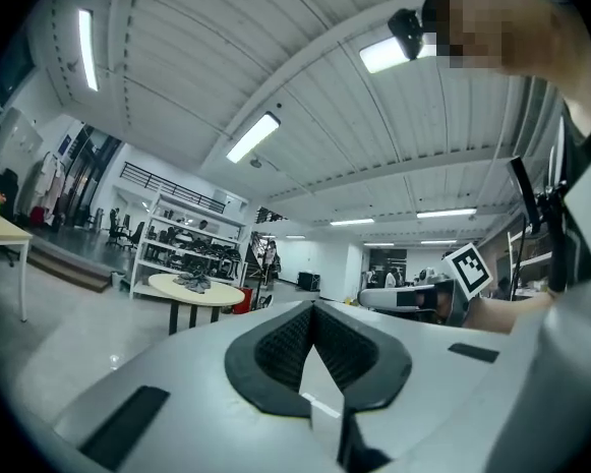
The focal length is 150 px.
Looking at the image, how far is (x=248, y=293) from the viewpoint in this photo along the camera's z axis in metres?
3.005

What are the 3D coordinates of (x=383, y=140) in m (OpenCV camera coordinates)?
(1.156, -1.266, 1.617)

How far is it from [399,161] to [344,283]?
14.854 ft

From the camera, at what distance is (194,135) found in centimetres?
214.2

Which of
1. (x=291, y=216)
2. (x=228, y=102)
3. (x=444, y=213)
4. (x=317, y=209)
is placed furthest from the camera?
(x=291, y=216)

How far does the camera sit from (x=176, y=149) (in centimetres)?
254.5

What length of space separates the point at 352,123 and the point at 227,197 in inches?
344.82

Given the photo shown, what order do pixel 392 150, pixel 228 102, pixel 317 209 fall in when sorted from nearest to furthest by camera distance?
pixel 228 102 → pixel 392 150 → pixel 317 209

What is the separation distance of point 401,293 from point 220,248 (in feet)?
10.736

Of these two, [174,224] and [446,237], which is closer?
[174,224]

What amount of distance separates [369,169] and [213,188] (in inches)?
329.90

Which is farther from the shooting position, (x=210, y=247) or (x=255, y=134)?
(x=210, y=247)

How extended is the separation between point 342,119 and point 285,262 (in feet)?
21.263

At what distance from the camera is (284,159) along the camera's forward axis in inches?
98.71

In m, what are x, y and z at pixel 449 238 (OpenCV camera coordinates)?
(5.056, 0.138, 3.691)

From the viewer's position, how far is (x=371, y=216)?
158.27 inches

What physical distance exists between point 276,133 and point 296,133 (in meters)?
0.306

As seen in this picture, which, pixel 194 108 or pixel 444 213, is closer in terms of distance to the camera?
pixel 194 108

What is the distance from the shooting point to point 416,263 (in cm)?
503.1

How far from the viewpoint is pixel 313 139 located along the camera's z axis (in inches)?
76.29

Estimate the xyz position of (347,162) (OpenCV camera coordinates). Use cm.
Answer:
(83.0, -120.5, 223.0)

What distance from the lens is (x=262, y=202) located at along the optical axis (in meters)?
4.159

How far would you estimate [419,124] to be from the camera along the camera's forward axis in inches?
46.81
